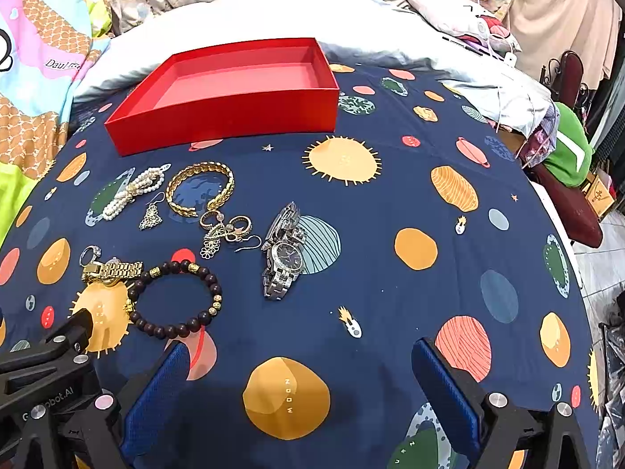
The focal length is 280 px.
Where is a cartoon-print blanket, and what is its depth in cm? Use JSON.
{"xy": [298, 408], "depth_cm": 13.5}
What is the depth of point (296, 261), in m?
0.175
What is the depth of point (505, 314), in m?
0.160
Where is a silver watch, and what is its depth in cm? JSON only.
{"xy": [283, 243], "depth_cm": 17.5}
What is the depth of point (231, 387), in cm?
14.0
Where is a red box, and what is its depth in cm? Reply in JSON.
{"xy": [199, 82], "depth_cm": 33.1}
